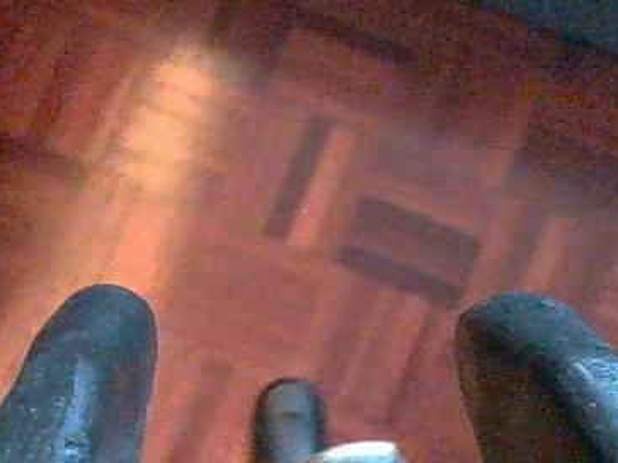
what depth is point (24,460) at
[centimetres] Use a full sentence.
The picture puts point (24,460) at a depth of 5.8 cm.

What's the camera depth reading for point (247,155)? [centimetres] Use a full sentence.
The depth at point (247,155) is 66.2 cm.

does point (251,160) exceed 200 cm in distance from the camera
No

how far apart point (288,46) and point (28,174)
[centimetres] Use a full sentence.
A straight line from point (288,46) to point (28,174) would be 27.2 cm long.

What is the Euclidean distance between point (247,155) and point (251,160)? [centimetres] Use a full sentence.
The direct distance between point (247,155) and point (251,160) works out to 0.6 cm.

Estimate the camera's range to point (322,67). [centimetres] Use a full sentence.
The estimated depth of point (322,67) from the camera is 68.1 cm.

